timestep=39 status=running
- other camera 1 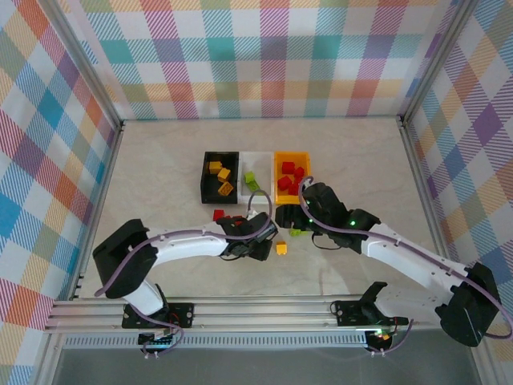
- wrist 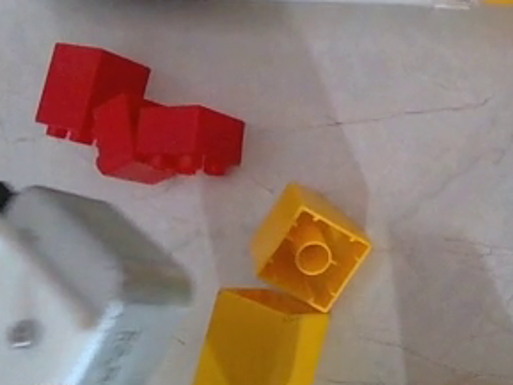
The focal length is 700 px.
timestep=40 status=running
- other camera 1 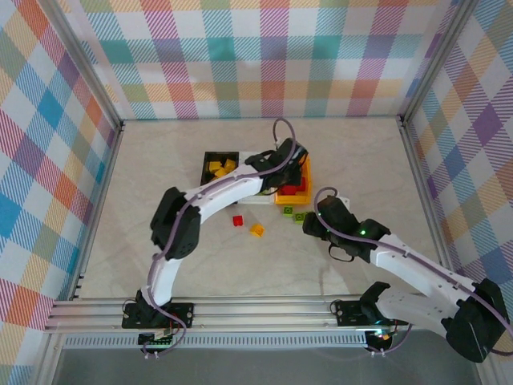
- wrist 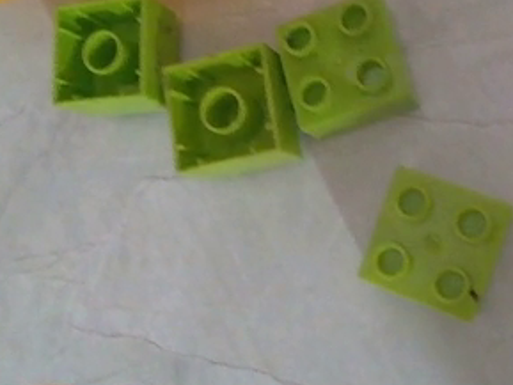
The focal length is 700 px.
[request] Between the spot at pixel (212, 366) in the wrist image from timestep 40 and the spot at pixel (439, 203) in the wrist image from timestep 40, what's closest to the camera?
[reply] The spot at pixel (439, 203) in the wrist image from timestep 40.
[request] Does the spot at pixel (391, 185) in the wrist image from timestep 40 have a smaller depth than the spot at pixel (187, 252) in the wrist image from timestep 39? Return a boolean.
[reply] True
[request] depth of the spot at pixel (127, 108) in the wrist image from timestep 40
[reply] Roughly 22.0 cm.
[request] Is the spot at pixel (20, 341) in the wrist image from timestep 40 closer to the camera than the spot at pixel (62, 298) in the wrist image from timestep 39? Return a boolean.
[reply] False
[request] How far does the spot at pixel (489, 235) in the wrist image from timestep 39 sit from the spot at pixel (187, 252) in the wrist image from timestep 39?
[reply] Roughly 13.3 cm.
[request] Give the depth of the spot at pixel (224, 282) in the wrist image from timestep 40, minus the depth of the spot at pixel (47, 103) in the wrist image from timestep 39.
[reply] -11.1 cm.
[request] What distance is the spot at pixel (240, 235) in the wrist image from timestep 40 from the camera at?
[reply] Roughly 21.6 cm.
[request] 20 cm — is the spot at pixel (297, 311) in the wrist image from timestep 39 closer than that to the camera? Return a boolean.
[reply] False
